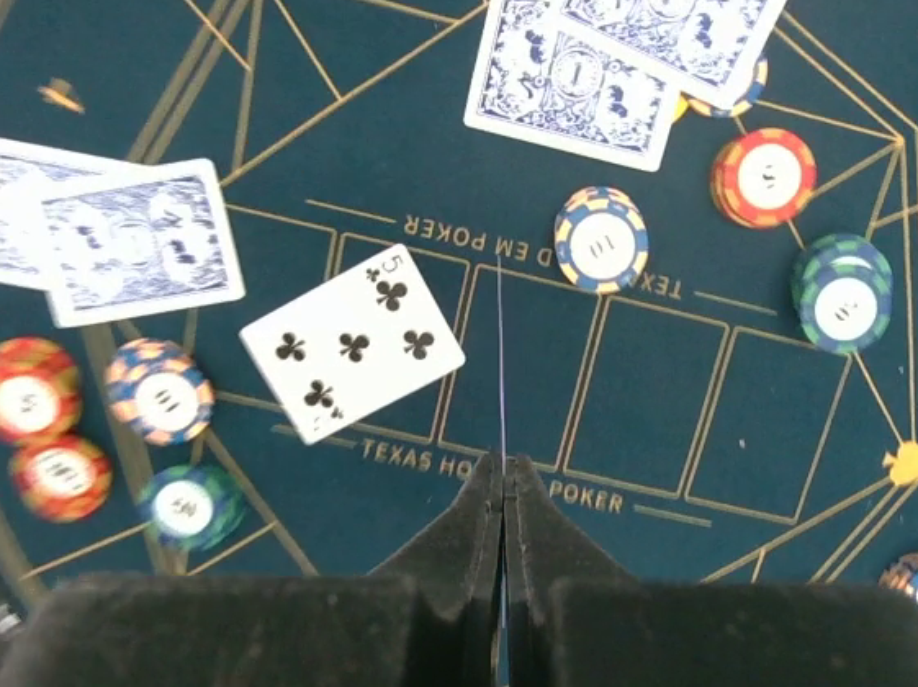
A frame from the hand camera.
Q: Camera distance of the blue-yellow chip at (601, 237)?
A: 0.278 meters
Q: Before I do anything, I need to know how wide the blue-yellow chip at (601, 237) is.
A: 0.041 meters
